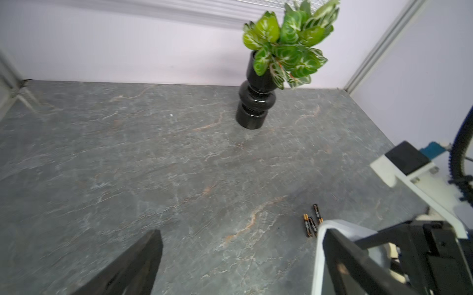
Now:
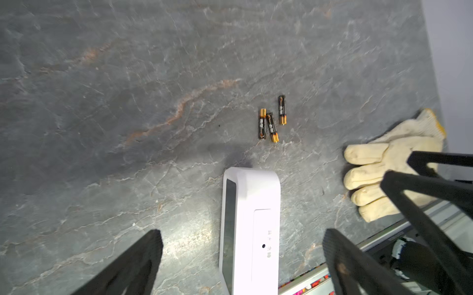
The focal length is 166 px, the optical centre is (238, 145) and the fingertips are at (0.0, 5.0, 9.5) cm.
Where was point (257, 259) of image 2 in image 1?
out of view
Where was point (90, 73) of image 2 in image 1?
[206, 200]
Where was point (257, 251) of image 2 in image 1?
out of view
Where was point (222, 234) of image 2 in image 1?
out of view
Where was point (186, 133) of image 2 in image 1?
[259, 234]
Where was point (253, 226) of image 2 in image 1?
out of view
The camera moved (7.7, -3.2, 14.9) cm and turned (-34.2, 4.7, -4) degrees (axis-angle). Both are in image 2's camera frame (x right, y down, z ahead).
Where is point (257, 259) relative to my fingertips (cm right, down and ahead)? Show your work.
In image 1: out of view, so can't triangulate
Depth by eye ≈ 16.4 cm
Right of the camera ≈ 1.9 cm
Down from the camera ≈ 10.5 cm
Offset = (right, down, depth) - fingertips = (1.9, 10.5, 16.4) - (0.0, 5.0, 9.5) = (1.9, 5.5, 6.9) cm
Between the fingers? no
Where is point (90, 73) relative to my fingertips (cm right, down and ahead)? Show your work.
In image 1: (206, 200)
Lens distortion: small
Corrected for the turn = (206, 200) rotated by (34.2, -4.7, 4) degrees = (191, 95)
Shift in x = 191 - 90 = 101 px
Pixels from centre = 191 - 238 = -47 px
Depth = (focal length · move right - pixels from centre · move ahead) / shift = (166 · 7.7 - (-47) · 14.9) / 101 = (1278.2 - (-700.3)) / 101 = 1978.5 / 101 = 19.6 cm
Right of the camera ≈ -17.5 cm
Down from the camera ≈ -8.0 cm
Offset = (right, down, depth) - fingertips = (-17.5, -8.0, 19.6) - (0.0, 5.0, 9.5) = (-17.5, -13.0, 10.1) cm
Between the fingers? no
